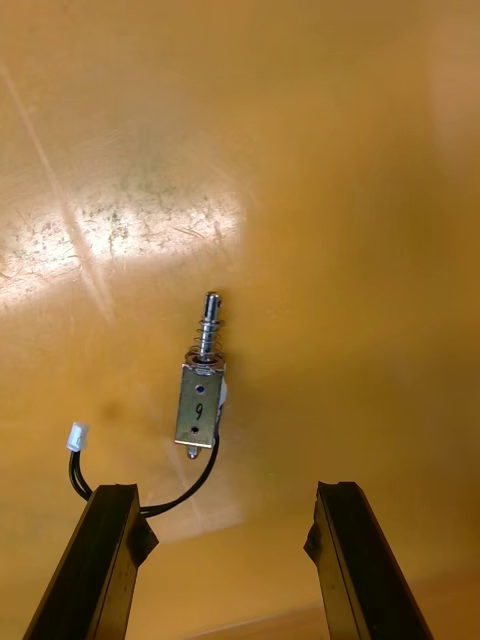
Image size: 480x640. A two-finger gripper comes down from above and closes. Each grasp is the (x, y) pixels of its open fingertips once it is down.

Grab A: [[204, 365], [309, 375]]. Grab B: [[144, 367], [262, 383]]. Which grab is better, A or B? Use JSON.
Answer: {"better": "B", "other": "finger_hits_object"}

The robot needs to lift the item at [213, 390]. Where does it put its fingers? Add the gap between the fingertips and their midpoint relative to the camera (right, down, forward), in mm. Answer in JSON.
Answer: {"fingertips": [[152, 358], [256, 371]], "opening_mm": 37, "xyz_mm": [-9, 19, 138]}

